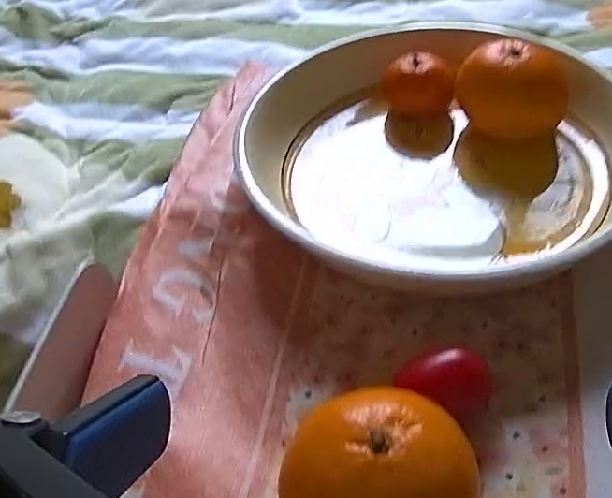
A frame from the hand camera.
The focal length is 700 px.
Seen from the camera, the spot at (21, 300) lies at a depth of 58 cm.
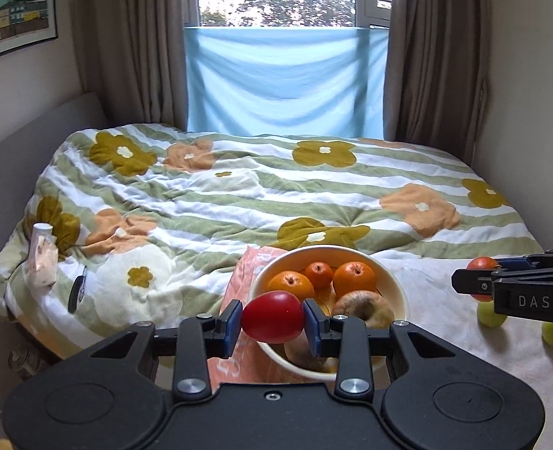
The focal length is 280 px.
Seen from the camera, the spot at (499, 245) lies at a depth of 65 cm.
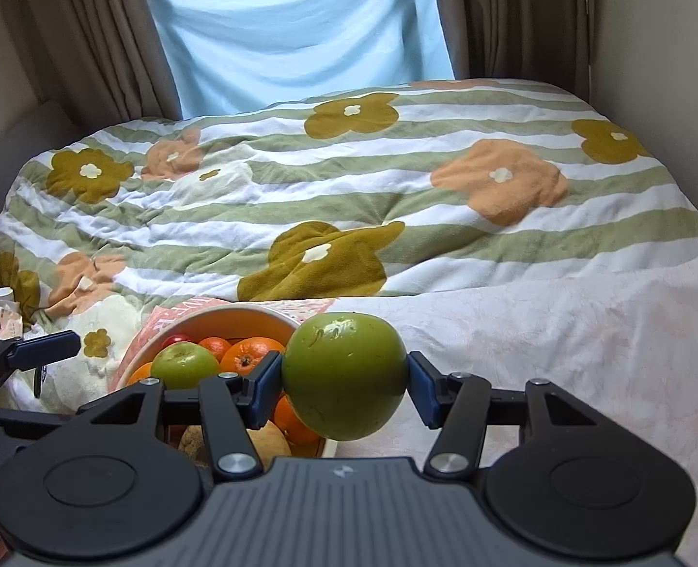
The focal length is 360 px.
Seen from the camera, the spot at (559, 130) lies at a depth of 76 cm.
